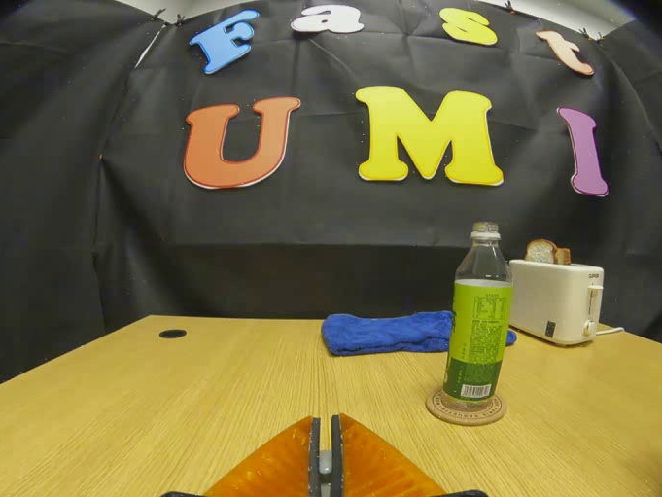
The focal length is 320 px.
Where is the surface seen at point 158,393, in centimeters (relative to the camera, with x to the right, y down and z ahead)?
(-19.8, 18.0, 27.3)

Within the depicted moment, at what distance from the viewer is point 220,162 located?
29.53 inches

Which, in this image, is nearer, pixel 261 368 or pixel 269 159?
pixel 261 368

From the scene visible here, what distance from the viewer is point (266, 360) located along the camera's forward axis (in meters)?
0.417

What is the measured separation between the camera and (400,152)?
0.697 m

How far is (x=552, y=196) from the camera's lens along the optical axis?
0.613m

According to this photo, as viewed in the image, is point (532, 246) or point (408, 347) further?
point (532, 246)

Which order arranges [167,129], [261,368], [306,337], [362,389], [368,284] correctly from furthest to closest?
1. [167,129]
2. [368,284]
3. [306,337]
4. [261,368]
5. [362,389]

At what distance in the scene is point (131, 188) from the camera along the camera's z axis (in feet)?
2.410

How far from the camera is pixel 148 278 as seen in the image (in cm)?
74.2

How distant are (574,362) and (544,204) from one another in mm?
445

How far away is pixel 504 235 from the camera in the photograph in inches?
24.94

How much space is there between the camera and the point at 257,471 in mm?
82

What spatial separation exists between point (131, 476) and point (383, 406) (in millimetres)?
254

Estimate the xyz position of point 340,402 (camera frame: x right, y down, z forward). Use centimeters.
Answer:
(1.1, 18.3, 28.8)

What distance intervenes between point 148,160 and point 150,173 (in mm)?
50

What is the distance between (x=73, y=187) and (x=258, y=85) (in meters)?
0.627
